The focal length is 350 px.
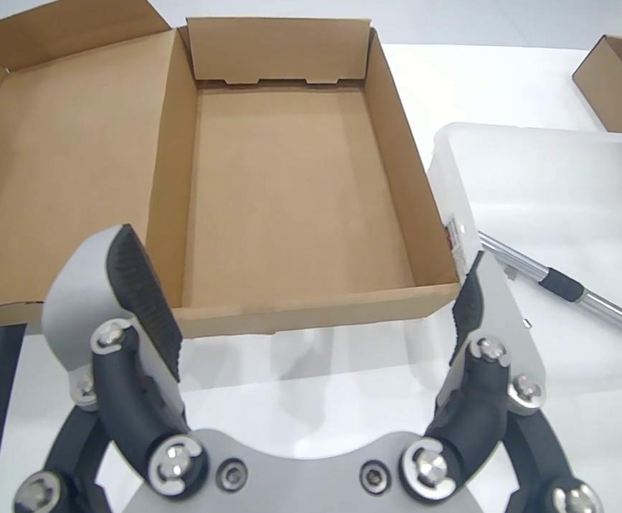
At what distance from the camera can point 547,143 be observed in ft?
0.958

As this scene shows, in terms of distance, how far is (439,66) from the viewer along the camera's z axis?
1.514 ft

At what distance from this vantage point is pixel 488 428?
0.240 ft

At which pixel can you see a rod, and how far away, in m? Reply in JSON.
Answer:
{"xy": [573, 295], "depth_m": 0.299}

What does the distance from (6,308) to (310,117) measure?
0.322 metres

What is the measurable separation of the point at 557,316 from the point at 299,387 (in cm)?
23.9

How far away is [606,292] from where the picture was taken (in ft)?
1.074

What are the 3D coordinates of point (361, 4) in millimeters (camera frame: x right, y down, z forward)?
(215, -1061, 1383)

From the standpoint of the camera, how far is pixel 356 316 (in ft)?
0.820

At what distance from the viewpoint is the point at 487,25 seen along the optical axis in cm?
137.9

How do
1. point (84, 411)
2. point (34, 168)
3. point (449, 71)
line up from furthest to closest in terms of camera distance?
1. point (449, 71)
2. point (34, 168)
3. point (84, 411)

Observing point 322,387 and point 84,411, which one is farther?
point 322,387

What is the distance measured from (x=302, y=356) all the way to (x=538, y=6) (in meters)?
2.002

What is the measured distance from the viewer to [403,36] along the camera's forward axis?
4.262 ft

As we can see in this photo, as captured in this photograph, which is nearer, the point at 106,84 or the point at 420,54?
the point at 106,84

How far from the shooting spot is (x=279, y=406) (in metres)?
0.265

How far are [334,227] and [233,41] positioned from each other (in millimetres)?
225

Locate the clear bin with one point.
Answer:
[549, 145]

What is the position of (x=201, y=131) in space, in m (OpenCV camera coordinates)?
(-0.115, -0.133, 0.351)
